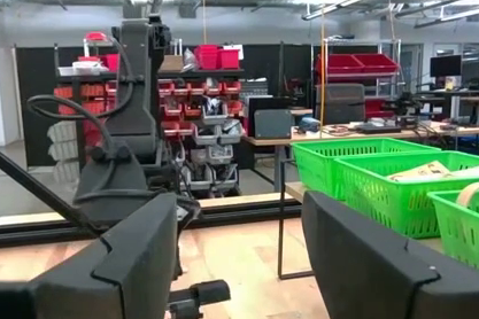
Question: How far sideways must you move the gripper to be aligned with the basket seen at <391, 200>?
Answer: right: 6.0 inches

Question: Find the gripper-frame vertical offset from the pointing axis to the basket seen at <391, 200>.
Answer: down: 4.2 inches

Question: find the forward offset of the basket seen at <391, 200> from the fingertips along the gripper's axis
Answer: 7.5 inches

